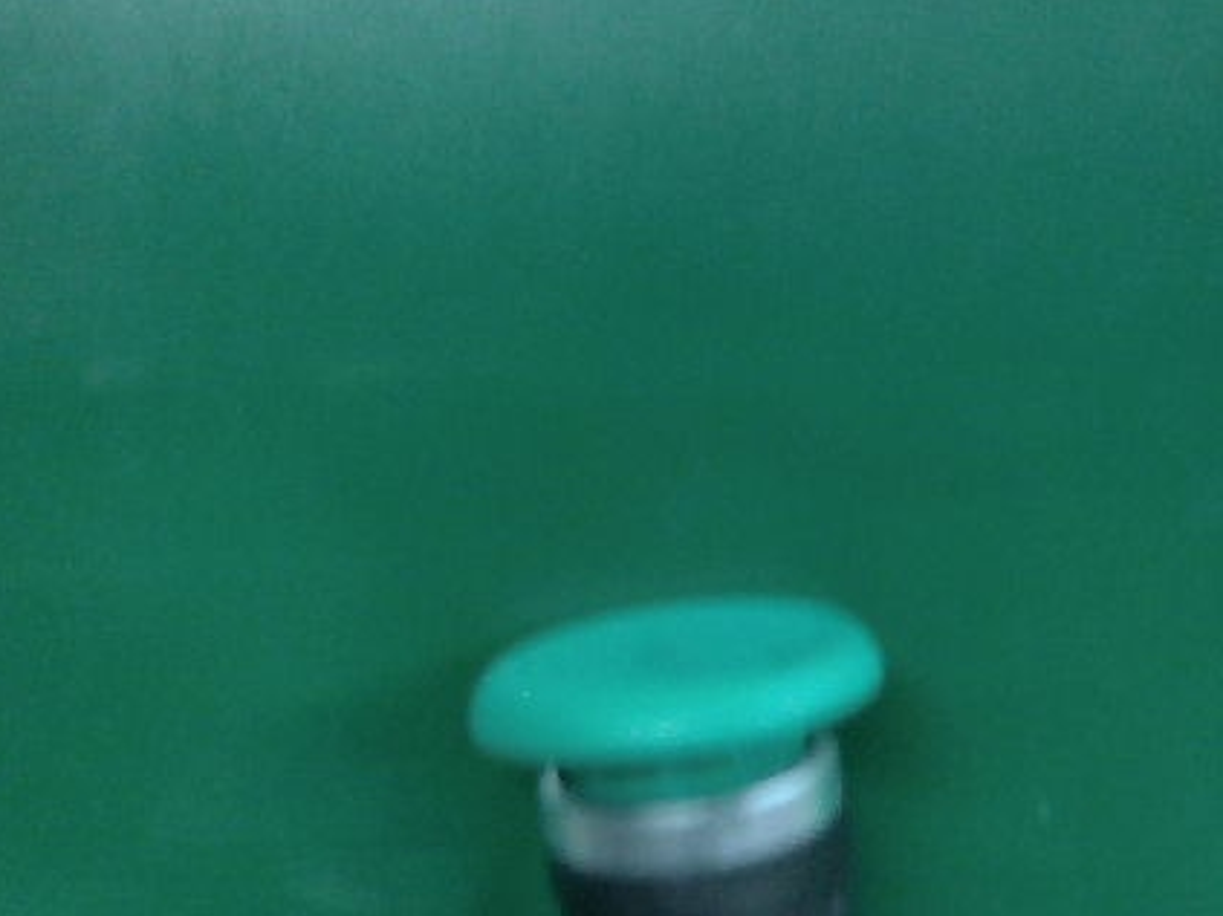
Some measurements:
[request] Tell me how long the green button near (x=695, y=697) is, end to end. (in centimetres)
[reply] Roughly 4.1 centimetres at its longest.
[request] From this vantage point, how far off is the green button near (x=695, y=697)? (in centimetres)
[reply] I'd estimate 12.2 centimetres.
